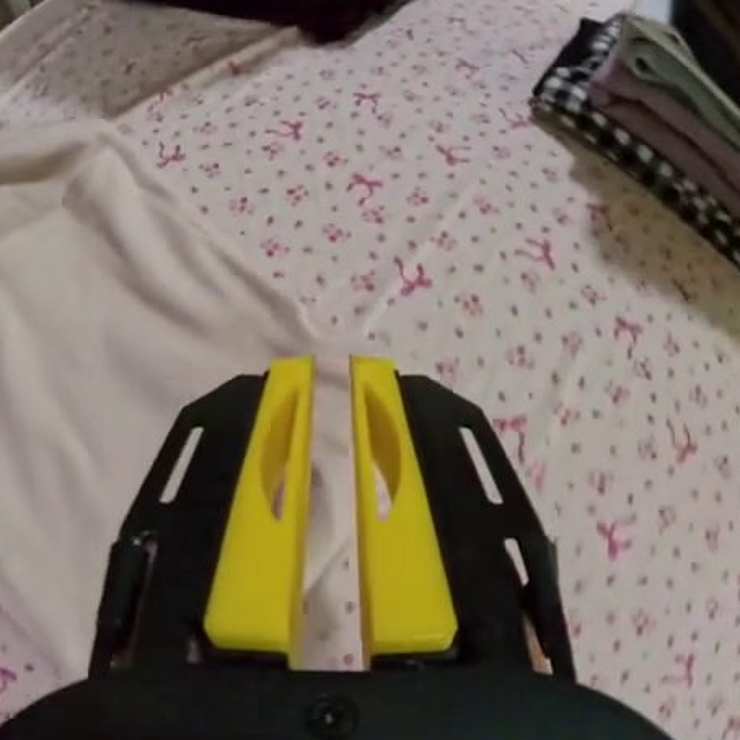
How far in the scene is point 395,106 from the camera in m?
0.401

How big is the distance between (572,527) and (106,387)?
322mm

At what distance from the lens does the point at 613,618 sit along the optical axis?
0.258m

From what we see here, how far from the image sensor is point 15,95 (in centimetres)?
38.5

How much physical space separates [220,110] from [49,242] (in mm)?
203

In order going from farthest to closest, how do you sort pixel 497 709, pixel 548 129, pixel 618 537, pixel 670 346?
pixel 548 129 > pixel 670 346 > pixel 618 537 > pixel 497 709

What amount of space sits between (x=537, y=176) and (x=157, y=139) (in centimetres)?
35.2

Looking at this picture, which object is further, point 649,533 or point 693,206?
point 693,206

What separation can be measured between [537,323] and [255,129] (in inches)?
11.65

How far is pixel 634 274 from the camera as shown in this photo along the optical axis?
0.358m

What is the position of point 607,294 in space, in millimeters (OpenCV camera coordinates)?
(195, -61, 347)

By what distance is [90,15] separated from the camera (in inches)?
17.71

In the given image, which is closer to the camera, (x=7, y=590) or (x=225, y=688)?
(x=225, y=688)

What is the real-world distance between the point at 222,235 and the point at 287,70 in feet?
0.738

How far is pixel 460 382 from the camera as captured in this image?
306 millimetres

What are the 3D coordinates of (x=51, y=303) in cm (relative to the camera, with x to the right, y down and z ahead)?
(-23.7, -5.0, 28.7)

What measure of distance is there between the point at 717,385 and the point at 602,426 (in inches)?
5.35

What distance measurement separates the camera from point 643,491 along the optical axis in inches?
11.46

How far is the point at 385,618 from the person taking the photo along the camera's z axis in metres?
0.062

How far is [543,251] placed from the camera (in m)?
0.354

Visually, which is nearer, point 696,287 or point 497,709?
point 497,709

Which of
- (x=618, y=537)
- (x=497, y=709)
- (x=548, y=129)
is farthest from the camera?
(x=548, y=129)

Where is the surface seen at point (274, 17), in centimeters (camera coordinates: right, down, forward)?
(-10.2, -40.9, 43.0)
